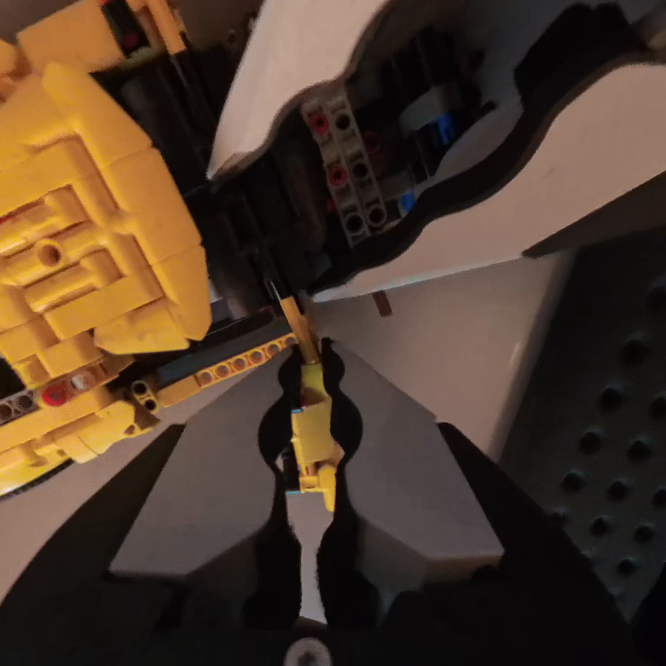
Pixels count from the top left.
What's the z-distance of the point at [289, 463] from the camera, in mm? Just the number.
155
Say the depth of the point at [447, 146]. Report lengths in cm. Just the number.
15.2
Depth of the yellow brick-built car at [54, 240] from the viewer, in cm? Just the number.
10.2
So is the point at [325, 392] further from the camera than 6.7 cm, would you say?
yep
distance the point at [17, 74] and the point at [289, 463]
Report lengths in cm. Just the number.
14.7
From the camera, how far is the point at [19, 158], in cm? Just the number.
9.8
